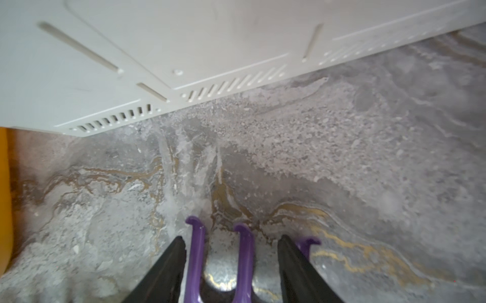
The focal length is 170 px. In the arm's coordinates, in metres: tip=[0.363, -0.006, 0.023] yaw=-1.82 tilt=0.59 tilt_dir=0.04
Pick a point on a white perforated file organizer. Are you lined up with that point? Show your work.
White perforated file organizer: pixel (103, 64)
Where the gripper would land: (238, 236)
Error right in the picture ≈ -0.040 m
Error up in the picture ≈ 0.076 m
Picture right, in the arm's axes = (cos(yaw), sin(yaw)) = (cos(-1.82), sin(-1.82)) = (-0.247, -0.969)
Picture up, in the arm's axes = (-sin(yaw), cos(yaw)) = (0.969, -0.247)
Move = error right · picture right + error up · picture up = -0.040 · (-0.247, -0.969) + 0.076 · (0.969, -0.247) = (0.084, 0.020) m
New position = tip + move = (0.363, -0.006) + (0.084, 0.020) = (0.447, 0.014) m
Distance to move = √(0.084² + 0.020²) = 0.086 m
Lined up (within 0.02 m)? 0.086 ≥ 0.02, so no
